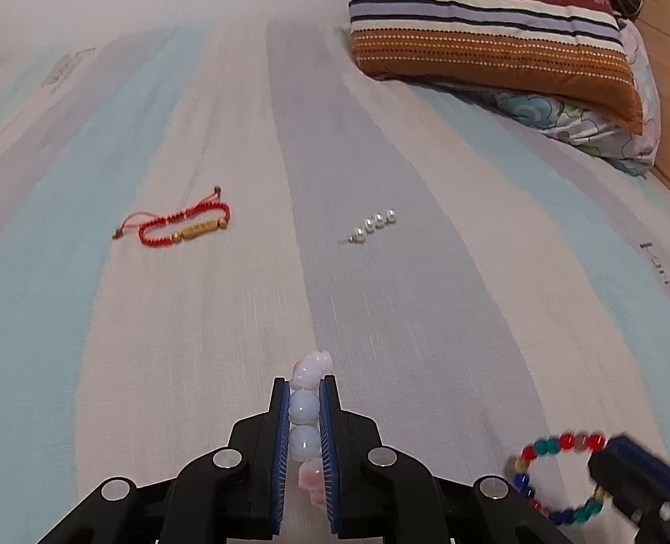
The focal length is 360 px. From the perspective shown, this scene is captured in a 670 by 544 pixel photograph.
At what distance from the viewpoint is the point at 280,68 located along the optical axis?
0.63m

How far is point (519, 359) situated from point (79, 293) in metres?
0.32

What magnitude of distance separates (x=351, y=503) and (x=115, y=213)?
12.01 inches

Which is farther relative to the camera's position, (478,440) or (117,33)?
(117,33)

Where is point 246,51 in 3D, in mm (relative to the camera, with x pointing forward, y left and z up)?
(684, 183, 502)

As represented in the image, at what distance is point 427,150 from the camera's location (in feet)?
1.45

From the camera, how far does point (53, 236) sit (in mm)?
245

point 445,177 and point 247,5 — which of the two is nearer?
point 445,177

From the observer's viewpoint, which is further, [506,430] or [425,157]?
[425,157]

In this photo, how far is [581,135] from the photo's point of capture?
1.989 ft

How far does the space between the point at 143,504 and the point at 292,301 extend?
0.577 ft

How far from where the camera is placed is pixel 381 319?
0.23 meters

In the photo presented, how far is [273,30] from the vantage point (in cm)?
79.9

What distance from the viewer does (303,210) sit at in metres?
0.30

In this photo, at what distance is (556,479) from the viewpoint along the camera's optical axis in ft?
0.56

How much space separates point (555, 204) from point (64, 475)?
1.815 ft

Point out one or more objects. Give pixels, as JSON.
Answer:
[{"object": "red cord bracelet", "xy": [183, 222]}, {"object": "pale pink bead bracelet", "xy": [306, 410]}]

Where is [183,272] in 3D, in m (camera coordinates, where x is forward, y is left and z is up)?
(0.235, 0.105, 0.001)
